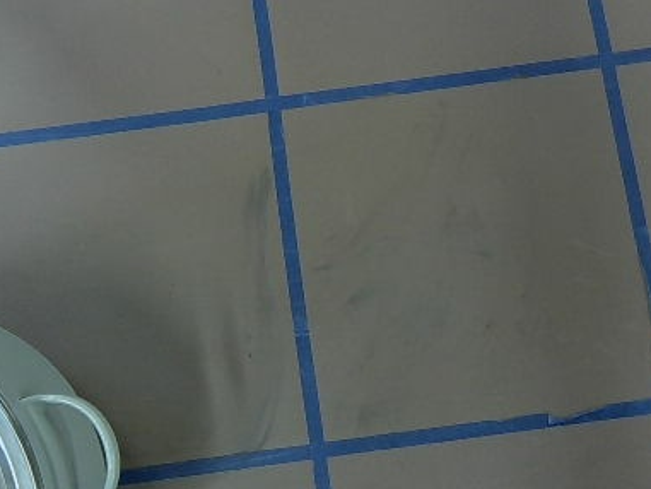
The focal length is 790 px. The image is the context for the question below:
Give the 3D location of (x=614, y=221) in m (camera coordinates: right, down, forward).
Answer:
(0.197, -0.016, 0.546)

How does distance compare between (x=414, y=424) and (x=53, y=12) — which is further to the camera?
(x=53, y=12)

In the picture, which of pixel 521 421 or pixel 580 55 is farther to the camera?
pixel 580 55

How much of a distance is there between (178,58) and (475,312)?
0.890ft

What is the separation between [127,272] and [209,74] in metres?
0.150

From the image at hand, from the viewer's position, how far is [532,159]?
551 millimetres

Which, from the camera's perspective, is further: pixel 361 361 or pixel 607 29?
pixel 607 29

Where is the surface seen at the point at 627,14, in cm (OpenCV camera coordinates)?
(21.4, -16.3, 56.7)

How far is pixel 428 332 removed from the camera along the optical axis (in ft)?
1.749

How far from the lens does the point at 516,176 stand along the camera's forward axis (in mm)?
549

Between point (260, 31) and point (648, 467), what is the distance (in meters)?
0.396

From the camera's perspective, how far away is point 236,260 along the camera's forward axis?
0.537 m

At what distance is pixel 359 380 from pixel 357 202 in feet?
0.396

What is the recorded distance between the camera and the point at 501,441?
0.524 metres

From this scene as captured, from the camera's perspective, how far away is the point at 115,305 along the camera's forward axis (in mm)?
531

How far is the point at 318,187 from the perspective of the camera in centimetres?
54.5

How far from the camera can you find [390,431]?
523 mm

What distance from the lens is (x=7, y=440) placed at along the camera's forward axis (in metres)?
0.389

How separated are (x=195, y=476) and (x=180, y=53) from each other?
290mm

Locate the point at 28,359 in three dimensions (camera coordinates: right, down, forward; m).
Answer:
(-0.174, 0.068, 0.457)

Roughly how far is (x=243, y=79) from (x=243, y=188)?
7.8cm
